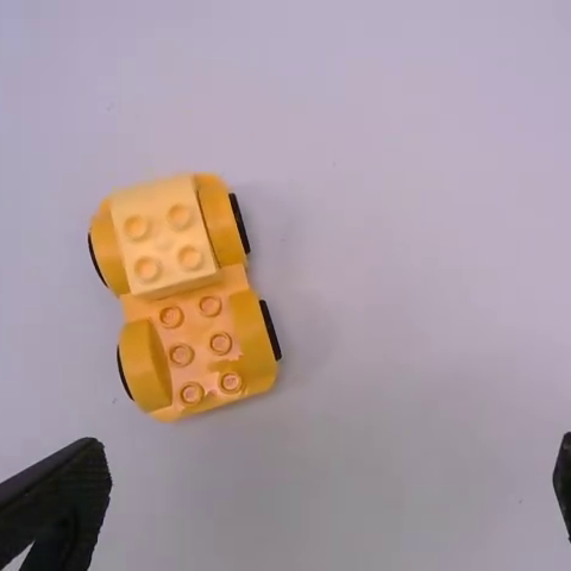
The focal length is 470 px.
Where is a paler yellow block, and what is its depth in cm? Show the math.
Position in the image: (198, 347)
Endpoints: (148, 184), (213, 407)
Size in the image = √((213 − 148)² + (407 − 184)²) = 232 px
Real size ≈ 9.0 cm
Distance from the camera = focal length × real size ÷ size in the image = 470 × 9.0 ÷ 232 = 18.2 cm
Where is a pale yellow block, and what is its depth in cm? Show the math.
Position in the image: (161, 231)
Endpoints: (150, 184), (177, 291)
Size in the image = √((177 − 150)² + (291 − 184)²) = 110 px
Real size ≈ 4.2 cm
Distance from the camera = focal length × real size ÷ size in the image = 470 × 4.2 ÷ 110 = 17.9 cm
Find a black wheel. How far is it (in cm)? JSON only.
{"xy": [263, 306], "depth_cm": 18.7}
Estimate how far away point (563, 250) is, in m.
0.232
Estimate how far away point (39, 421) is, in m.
0.196
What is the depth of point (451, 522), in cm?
20.8
